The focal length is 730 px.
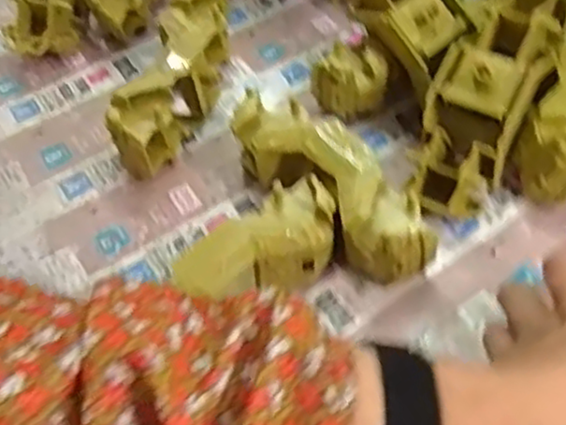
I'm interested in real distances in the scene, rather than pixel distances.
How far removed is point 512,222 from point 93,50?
1.236 feet

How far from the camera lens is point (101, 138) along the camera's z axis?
0.55 meters

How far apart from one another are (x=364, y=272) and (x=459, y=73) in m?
0.14

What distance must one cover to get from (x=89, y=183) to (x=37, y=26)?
0.16m

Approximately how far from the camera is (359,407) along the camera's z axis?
25.3 centimetres

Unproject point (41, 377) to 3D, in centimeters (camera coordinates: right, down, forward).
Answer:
(-7.2, 5.0, 22.8)

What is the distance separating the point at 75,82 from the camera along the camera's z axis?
604mm

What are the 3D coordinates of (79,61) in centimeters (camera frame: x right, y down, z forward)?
(-17.0, -12.7, 61.9)

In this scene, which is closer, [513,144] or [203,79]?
[513,144]

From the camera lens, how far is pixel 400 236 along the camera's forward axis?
411 millimetres

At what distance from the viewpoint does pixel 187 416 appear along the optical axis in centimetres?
22.5

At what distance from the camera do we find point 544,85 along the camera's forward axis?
1.546ft

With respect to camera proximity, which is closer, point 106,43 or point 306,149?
point 306,149

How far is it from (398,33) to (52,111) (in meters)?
0.28

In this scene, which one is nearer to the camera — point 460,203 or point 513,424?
point 513,424

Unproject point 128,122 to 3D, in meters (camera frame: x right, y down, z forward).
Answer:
(-0.105, -0.062, 0.503)

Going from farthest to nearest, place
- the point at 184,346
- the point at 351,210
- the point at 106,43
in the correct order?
the point at 106,43 → the point at 351,210 → the point at 184,346

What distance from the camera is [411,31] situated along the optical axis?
49.5 centimetres

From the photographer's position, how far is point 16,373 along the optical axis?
227mm

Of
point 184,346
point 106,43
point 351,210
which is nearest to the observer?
point 184,346

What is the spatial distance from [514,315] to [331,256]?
0.12 metres

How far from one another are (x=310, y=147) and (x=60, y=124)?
0.716 ft

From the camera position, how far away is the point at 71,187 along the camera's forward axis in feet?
1.73
